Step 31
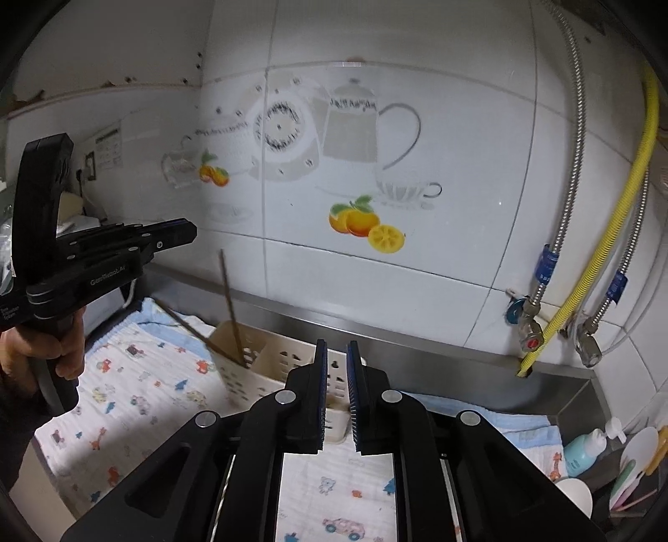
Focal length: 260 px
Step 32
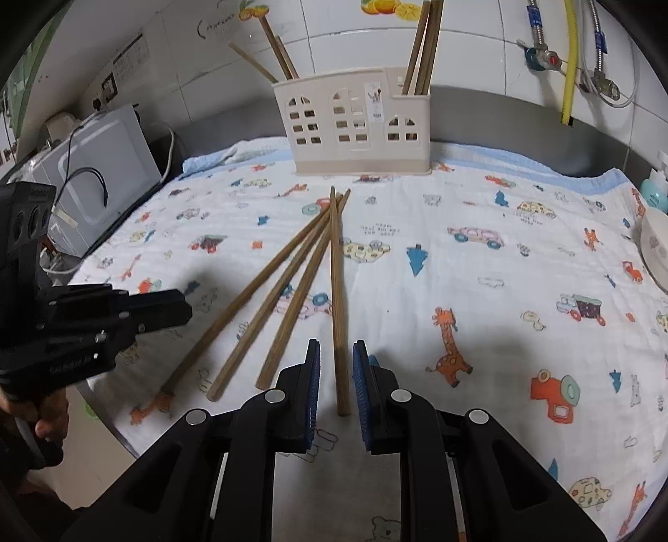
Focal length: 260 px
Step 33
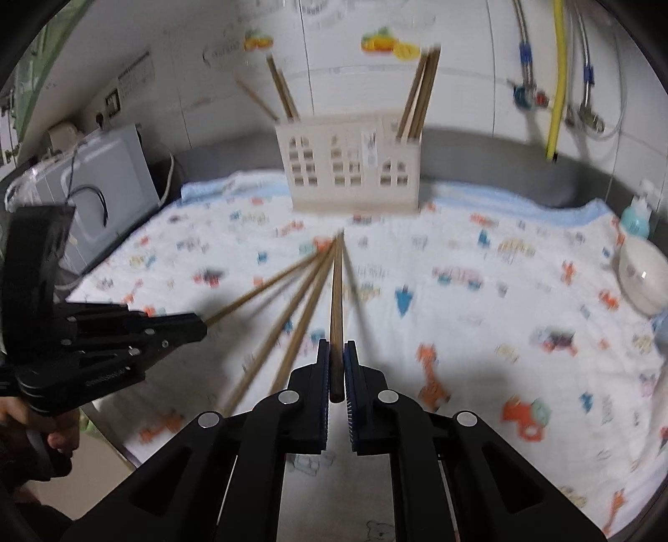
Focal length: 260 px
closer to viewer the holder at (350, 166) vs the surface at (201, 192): the holder at (350, 166)
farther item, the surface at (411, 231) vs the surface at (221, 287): the surface at (411, 231)
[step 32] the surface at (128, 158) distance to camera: 0.393 metres
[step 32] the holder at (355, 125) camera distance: 0.267 metres
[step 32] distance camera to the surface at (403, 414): 0.072 metres
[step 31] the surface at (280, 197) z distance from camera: 0.327 metres
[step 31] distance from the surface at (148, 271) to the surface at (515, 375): 0.754 metres
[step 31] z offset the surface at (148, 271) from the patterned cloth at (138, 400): 0.157 metres
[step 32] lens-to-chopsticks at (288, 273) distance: 0.204 metres
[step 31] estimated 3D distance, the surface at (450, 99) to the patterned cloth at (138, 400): 0.631 metres
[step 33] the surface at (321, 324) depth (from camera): 0.213 metres
